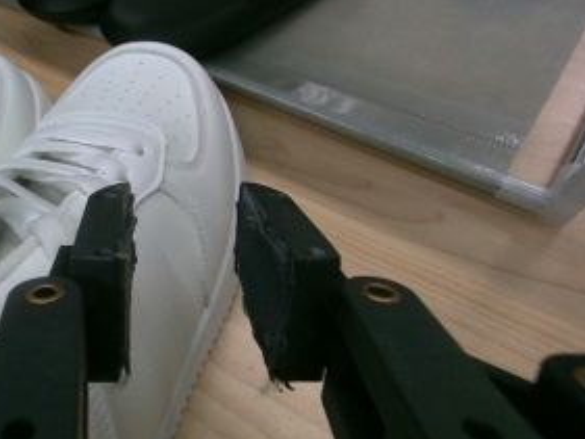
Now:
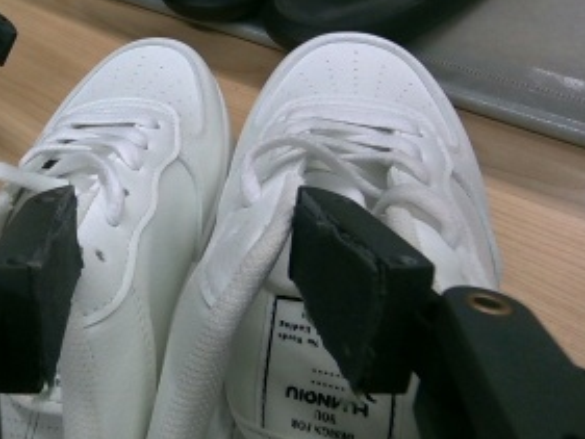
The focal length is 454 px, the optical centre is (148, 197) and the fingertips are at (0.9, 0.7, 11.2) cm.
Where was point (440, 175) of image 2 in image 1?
[138, 193]
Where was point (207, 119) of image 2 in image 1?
out of view
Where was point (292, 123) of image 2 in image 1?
[25, 145]
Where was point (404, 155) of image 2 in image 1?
[99, 177]
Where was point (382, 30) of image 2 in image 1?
[204, 32]
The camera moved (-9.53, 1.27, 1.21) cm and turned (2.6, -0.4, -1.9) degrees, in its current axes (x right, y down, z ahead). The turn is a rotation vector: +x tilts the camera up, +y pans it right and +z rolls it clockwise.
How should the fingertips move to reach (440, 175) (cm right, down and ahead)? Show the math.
In image 1: (138, 193)
Lens distortion: small
Corrected for the turn = (138, 193) rotated by (-2.6, 0.4, 1.9) degrees = (141, 213)
Disparity in x = 141 - 440 = -299 px
Pixels from centre = 141 - 148 = -7 px
Depth = (focal length * move right - pixels from centre * move ahead) / disparity = (454 * (-9.53) - (-7) * 1.21) / (-299) = (-4326.62 - (-8.47)) / (-299) = -4318.15 / (-299) = 14.4 cm
Right of the camera = (x - centre x) * depth / focal length = (440 - 148) * 14.4 / 454 = 9.3 cm
Down from the camera = (y - centre y) * depth / focal length = (175 - 197) * 14.4 / 454 = -0.7 cm
From the fingertips = (right, down, depth) - fingertips = (9.3, -0.7, 14.4) - (0.9, 0.7, 11.2) = (8.4, -1.4, 3.2) cm
Between the fingers? no
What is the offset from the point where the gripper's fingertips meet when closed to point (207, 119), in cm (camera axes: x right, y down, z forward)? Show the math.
In image 1: out of view, so can't triangulate
Depth by eye ≈ 20.6 cm
Right of the camera = (x - centre x) * depth / focal length = (207 - 148) * 20.6 / 454 = 2.7 cm
Down from the camera = (y - centre y) * depth / focal length = (119 - 197) * 20.6 / 454 = -3.5 cm
From the fingertips = (right, down, depth) - fingertips = (2.7, -3.5, 20.6) - (0.9, 0.7, 11.2) = (1.8, -4.2, 9.4) cm
Between the fingers? no
